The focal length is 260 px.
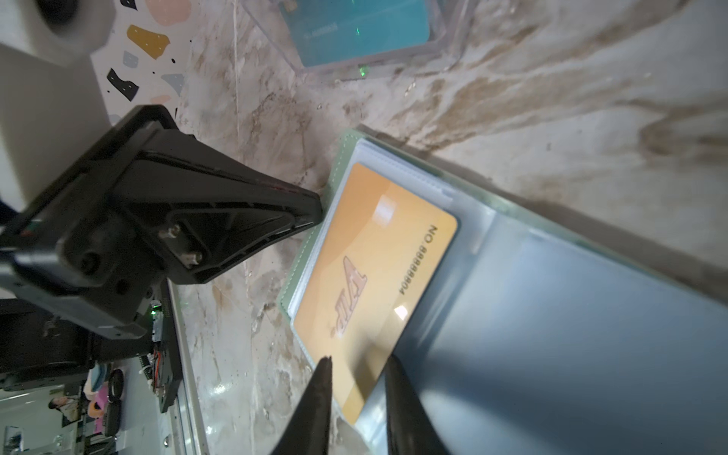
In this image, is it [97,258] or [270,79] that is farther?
[270,79]

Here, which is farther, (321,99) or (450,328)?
(321,99)

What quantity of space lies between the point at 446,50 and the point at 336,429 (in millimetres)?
158

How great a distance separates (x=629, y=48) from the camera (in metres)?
0.064

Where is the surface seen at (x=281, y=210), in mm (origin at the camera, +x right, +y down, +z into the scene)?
(-37, -6, 123)

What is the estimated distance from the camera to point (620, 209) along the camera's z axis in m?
0.062

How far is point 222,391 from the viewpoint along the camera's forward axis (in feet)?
0.699

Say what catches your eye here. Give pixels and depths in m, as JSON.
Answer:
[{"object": "golden yellow credit card", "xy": [373, 268], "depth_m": 0.098}]

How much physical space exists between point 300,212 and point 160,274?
7.9 cm

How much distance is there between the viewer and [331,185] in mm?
133

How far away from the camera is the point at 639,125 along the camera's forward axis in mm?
61

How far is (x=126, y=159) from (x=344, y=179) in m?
0.092

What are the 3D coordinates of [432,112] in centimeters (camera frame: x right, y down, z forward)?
(2.9, -4.1, 10.0)

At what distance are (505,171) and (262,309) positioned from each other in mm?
166

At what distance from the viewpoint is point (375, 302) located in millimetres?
96

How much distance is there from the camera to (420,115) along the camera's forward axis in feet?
0.339

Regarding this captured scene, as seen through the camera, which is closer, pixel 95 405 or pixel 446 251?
pixel 446 251

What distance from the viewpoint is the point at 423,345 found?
8.5cm
